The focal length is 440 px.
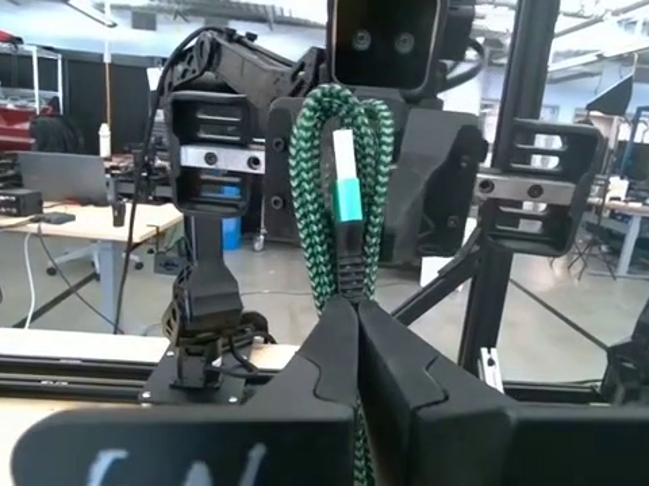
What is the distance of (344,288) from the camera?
4.14 inches

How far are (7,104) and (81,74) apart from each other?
2.318ft

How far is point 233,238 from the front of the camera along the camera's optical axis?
418.6 cm

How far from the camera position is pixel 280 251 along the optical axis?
14.309ft

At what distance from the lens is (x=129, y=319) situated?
2309mm

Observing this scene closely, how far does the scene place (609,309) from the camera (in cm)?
353.1

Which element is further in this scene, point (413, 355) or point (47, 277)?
point (47, 277)

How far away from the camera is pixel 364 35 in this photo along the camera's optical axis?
18.9 cm

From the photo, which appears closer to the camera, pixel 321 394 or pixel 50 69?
pixel 321 394

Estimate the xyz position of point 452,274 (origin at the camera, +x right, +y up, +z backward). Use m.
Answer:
(0.156, -0.039, -0.537)

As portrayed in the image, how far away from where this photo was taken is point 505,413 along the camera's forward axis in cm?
3.6

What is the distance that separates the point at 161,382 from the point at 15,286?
2.74m

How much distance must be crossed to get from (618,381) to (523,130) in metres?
0.59

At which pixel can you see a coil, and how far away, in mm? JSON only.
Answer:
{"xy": [346, 176], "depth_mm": 106}

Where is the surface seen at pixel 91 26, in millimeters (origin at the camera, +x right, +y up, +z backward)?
(-2290, 2130, -4239)

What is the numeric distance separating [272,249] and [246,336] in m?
3.75

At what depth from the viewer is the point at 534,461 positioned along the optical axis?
3.6cm
